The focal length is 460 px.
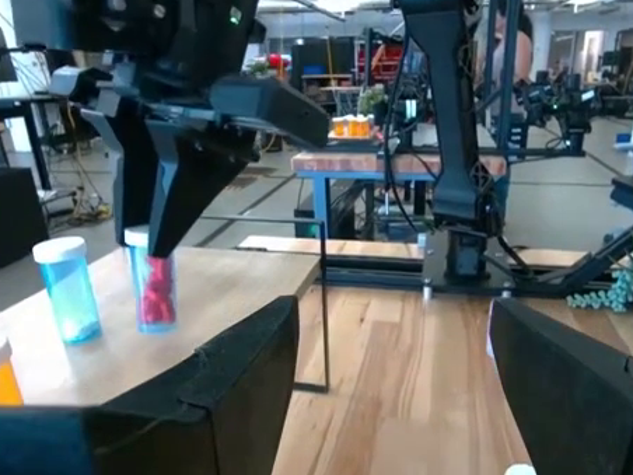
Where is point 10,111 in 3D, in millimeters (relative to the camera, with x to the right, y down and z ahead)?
(-2428, -1006, 3864)

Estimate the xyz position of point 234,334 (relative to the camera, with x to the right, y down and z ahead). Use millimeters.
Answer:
(-15, 18, 85)

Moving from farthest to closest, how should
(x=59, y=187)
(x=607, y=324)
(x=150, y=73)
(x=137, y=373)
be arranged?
(x=59, y=187), (x=607, y=324), (x=137, y=373), (x=150, y=73)

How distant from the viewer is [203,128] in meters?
0.238

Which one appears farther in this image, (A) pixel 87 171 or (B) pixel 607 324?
(A) pixel 87 171

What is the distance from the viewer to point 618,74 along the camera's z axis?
3.897 m

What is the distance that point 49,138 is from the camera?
4.252 meters

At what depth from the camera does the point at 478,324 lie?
1.813 ft

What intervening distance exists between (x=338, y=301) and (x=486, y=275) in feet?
0.703

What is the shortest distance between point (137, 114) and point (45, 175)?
4.319 metres

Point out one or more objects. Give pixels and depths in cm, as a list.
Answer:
- blue bottle (66, 287): 29.1 cm
- small pink bottle (153, 285): 28.1 cm

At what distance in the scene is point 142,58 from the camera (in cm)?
23.5

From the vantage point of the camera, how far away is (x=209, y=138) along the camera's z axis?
244 mm

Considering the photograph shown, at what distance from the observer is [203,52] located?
0.236m

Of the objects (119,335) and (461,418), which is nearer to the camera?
(119,335)

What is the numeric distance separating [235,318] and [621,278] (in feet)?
1.661

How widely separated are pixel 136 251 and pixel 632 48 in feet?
16.072

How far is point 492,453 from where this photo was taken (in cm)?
36.5
